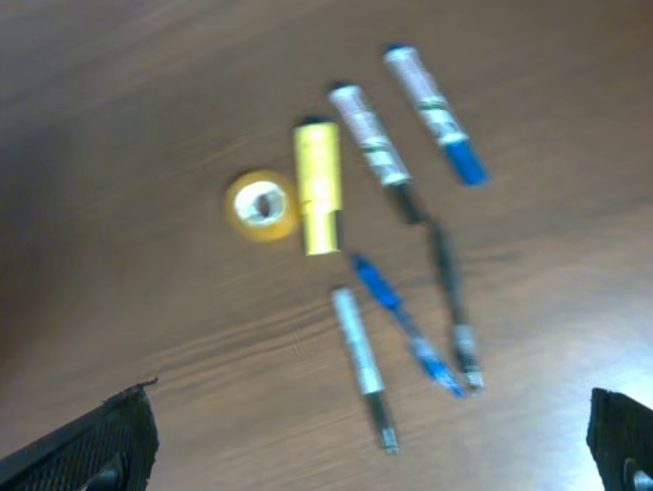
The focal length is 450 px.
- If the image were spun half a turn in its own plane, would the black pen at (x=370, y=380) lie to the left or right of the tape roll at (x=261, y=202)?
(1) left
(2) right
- 1
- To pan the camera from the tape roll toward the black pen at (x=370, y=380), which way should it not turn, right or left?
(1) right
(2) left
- 2
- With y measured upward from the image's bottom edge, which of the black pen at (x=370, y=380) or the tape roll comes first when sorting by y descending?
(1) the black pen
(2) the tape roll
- 2
